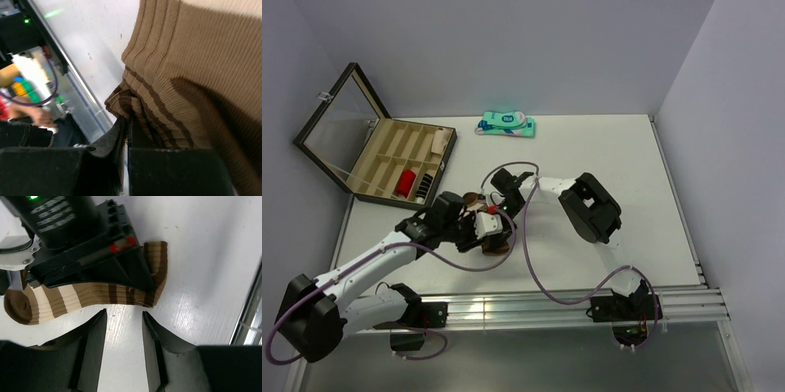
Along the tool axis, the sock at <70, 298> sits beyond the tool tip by 2.5 inches.
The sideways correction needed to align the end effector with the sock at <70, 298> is 3.3 inches left.
